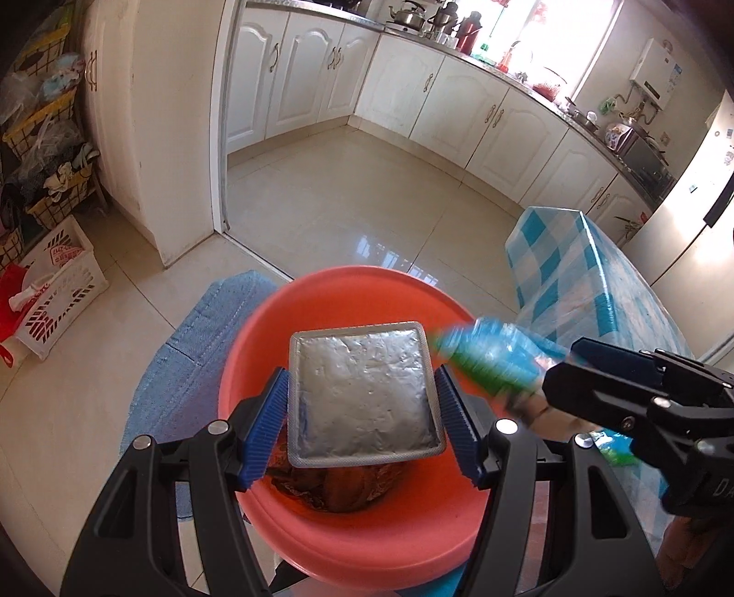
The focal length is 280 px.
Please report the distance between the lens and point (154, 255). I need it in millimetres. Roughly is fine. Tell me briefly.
Point (154, 255) is at a depth of 702 mm.
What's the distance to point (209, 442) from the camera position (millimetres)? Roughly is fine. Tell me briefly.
The camera sees point (209, 442) at a depth of 64 mm.
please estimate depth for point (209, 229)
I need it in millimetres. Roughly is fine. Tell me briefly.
The distance between the lens and point (209, 229) is 793 mm.
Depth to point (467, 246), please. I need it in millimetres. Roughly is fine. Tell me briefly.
The picture puts point (467, 246) at a depth of 1211 mm.
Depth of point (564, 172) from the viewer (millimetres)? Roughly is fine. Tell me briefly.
Measured from the camera, point (564, 172) is 1218 mm away.
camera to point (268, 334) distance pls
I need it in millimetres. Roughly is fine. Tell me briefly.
The distance from the camera to point (268, 334) is 163 mm.
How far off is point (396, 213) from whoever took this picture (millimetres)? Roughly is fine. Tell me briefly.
In camera coordinates, point (396, 213) has a depth of 1183 mm.
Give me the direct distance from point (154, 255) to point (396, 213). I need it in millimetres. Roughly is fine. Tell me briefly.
distance from point (154, 255) to point (396, 213) is roughly 967 mm
